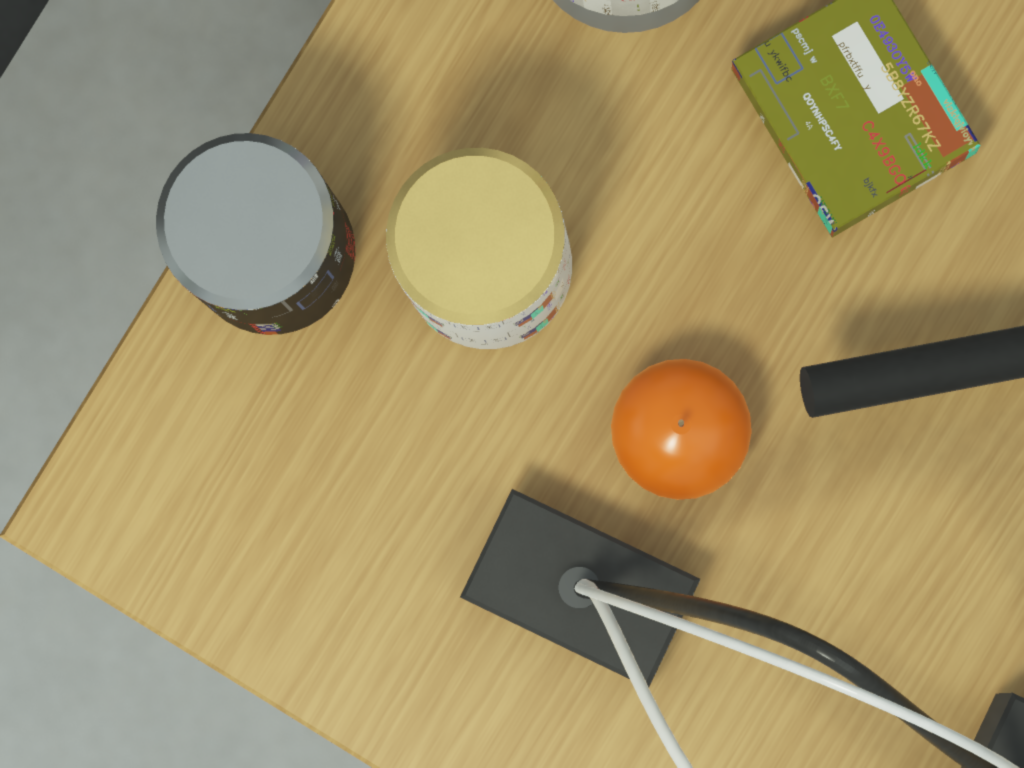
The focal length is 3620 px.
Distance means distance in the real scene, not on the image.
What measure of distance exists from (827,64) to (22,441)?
1070mm

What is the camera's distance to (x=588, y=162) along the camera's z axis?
1.602 meters

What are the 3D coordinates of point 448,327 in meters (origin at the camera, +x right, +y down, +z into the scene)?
(-0.027, -0.024, 1.524)

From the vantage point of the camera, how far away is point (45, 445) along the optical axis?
2.515 m

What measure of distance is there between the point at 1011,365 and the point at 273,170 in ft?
1.055

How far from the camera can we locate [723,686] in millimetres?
1579

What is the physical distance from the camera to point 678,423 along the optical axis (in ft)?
5.000

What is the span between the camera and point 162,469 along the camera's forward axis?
1599 mm

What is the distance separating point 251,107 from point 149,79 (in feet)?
0.245

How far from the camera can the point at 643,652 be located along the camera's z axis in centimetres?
154.9

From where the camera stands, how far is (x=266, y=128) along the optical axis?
1611 millimetres

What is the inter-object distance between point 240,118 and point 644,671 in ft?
3.468

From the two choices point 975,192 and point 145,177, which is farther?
point 145,177

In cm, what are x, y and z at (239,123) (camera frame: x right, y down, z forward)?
(-19.1, -18.2, 252.8)

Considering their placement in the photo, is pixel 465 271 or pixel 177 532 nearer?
pixel 465 271

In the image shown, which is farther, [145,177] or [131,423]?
[145,177]

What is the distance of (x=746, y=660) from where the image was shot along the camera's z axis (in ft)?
5.183

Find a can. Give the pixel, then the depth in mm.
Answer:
[255,234], 1495 mm
